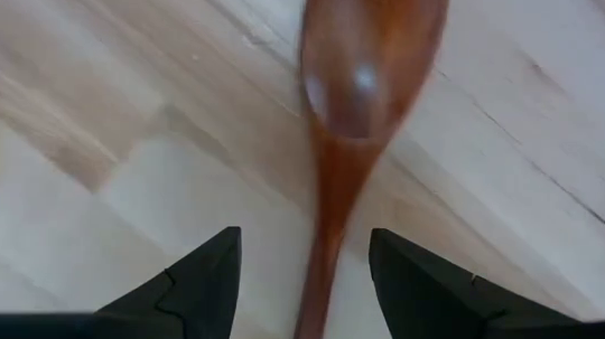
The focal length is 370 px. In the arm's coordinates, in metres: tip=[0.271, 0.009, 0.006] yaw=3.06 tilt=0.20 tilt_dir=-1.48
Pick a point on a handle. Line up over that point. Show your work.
Handle: at (315, 285)
Spot straight below the gripper: (305, 223)
Error right in the image ≈ 0.004 m
Error up in the image ≈ -0.024 m
Image right, in the arm's axes = (cos(yaw), sin(yaw)) = (cos(3.06), sin(3.06)) = (-0.997, 0.082)
Image up, in the arm's axes = (-sin(yaw), cos(yaw)) = (-0.082, -0.997)
Move = error right × image right + error up × image up = 0.004 × (-0.997, 0.082) + (-0.024) × (-0.082, -0.997) = (-0.002, 0.024) m
New position = tip + move = (0.271, 0.009) + (-0.002, 0.024) = (0.269, 0.033) m
Length of the move = √((-0.002)² + 0.024²) = 0.024 m
Lined up before moving (within 0.02 m)? 0.024 ≥ 0.02, so no
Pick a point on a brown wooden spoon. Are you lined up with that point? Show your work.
Brown wooden spoon: at (368, 56)
Spot straight below the gripper: (305, 223)
Error right in the image ≈ 0.019 m
Error up in the image ≈ 0.056 m
Image right, in the arm's axes = (cos(yaw), sin(yaw)) = (cos(3.06), sin(3.06)) = (-0.997, 0.082)
Image up, in the arm's axes = (-sin(yaw), cos(yaw)) = (-0.082, -0.997)
Move = error right × image right + error up × image up = 0.019 × (-0.997, 0.082) + 0.056 × (-0.082, -0.997) = (-0.024, -0.054) m
New position = tip + move = (0.271, 0.009) + (-0.024, -0.054) = (0.247, -0.045) m
Length of the move = √((-0.024)² + (-0.054)²) = 0.059 m
Lined up (within 0.02 m)? 0.059 ≥ 0.02, so no
